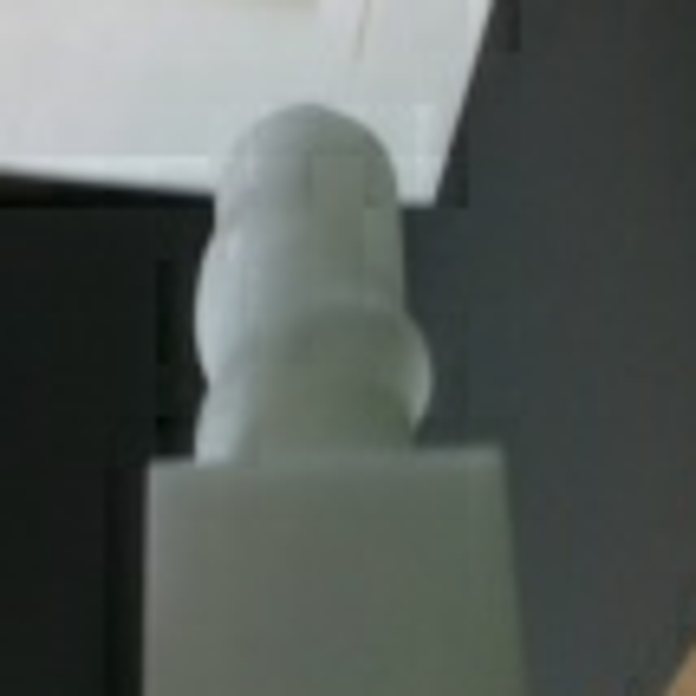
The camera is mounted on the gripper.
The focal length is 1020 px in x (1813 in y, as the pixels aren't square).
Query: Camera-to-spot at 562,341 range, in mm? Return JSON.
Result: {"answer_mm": 267}
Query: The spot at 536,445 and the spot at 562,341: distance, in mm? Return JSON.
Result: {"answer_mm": 26}
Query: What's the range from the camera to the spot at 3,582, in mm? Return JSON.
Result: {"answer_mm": 291}
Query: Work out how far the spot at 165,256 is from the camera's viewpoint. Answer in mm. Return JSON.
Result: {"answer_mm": 235}
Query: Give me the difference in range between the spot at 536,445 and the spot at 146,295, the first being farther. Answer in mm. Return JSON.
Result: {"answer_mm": 47}
